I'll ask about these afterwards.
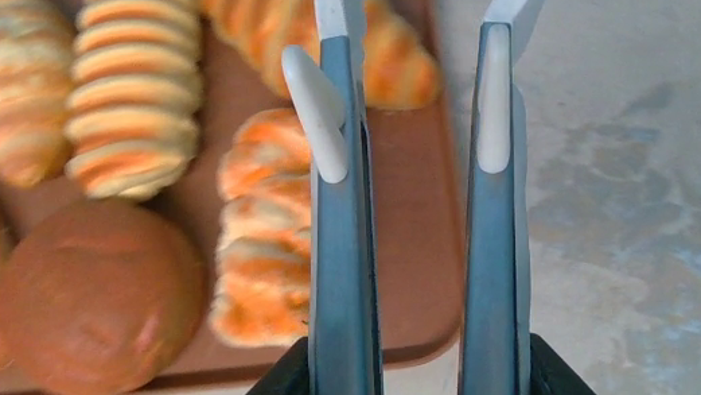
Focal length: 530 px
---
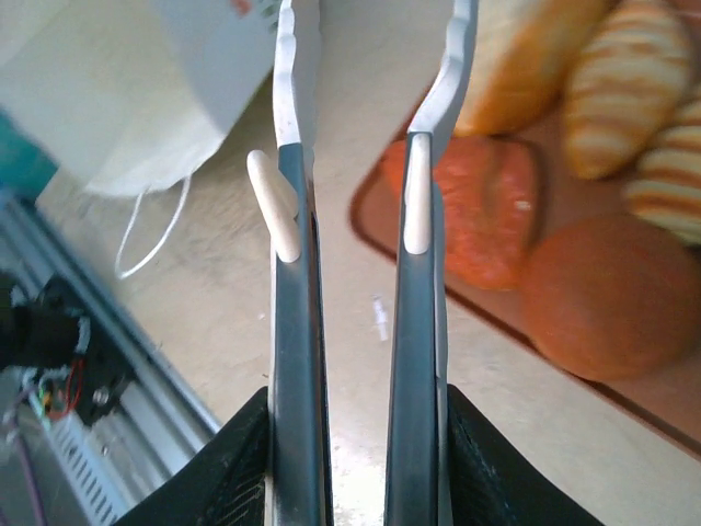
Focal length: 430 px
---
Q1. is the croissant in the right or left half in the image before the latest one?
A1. left

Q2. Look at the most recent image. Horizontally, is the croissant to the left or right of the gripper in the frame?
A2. right

